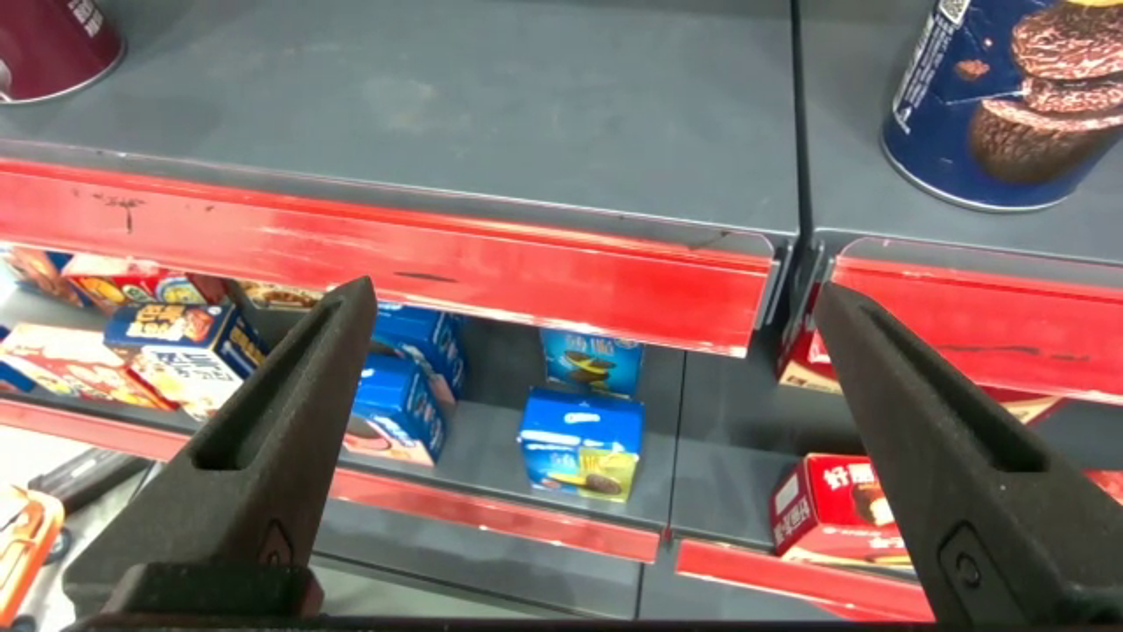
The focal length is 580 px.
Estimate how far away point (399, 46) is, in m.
0.272
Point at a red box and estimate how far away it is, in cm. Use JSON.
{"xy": [118, 281], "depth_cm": 59.7}
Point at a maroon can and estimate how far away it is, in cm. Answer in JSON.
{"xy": [60, 43], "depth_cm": 25.4}
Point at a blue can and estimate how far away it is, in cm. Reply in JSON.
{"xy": [1004, 123], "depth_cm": 16.7}
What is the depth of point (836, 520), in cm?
42.1
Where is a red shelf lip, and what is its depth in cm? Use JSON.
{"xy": [555, 527], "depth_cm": 55.6}
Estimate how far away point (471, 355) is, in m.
0.623
